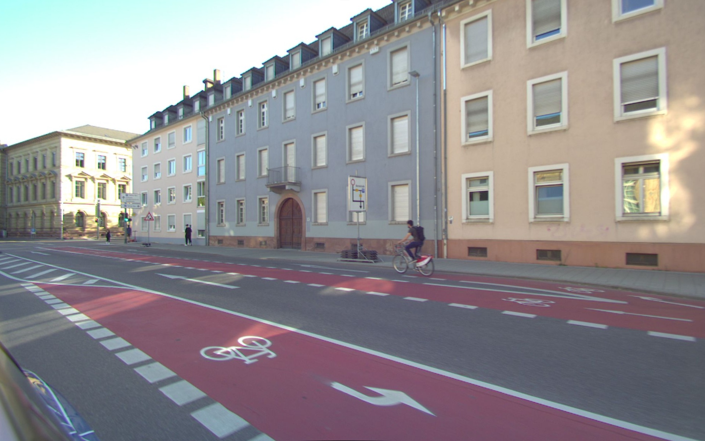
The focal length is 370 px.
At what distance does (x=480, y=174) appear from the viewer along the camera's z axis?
15889mm

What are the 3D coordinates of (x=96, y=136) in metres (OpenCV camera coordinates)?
(-42.61, -13.65, 62.15)

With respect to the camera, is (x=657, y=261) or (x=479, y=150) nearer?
(x=657, y=261)

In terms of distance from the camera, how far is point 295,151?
2387 cm

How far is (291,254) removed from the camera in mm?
21436

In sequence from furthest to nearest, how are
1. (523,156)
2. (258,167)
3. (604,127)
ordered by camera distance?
(258,167) → (523,156) → (604,127)

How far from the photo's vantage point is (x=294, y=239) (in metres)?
24.2

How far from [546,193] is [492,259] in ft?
10.9

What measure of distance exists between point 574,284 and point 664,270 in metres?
4.49

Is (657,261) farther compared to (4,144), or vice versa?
(4,144)

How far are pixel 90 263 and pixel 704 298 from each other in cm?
2003

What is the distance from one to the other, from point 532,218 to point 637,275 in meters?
4.26

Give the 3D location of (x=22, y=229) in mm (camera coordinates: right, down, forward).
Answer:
(-56967, 1819, 64225)

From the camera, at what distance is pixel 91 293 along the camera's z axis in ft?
25.9

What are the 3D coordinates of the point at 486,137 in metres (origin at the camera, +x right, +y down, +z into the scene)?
(5.99, -3.39, 15.72)

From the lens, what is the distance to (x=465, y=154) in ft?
53.7

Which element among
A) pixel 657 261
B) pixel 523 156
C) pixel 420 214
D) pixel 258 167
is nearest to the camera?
pixel 657 261

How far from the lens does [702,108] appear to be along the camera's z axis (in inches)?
444

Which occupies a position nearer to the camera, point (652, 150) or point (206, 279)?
point (206, 279)

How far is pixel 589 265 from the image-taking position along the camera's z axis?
1313 cm

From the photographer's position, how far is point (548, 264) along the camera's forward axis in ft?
45.2

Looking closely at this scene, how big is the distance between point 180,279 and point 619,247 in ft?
46.7

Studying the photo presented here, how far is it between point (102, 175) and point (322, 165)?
56.1 meters
